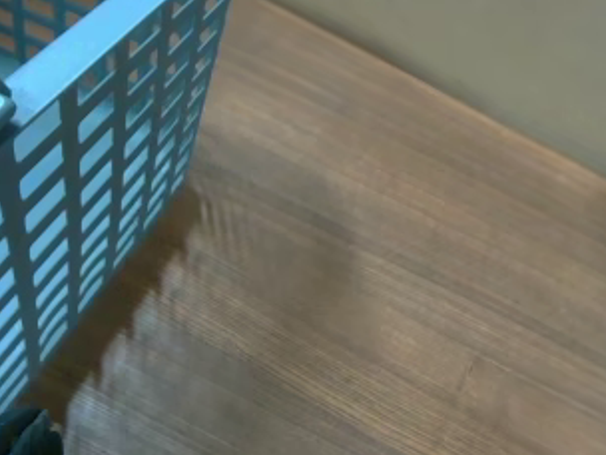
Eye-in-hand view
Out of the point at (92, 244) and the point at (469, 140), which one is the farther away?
the point at (469, 140)
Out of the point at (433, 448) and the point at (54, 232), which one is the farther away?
the point at (433, 448)
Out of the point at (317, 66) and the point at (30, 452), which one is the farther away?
the point at (317, 66)
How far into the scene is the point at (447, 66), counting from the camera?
68.5 cm
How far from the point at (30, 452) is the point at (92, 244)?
28.4 cm
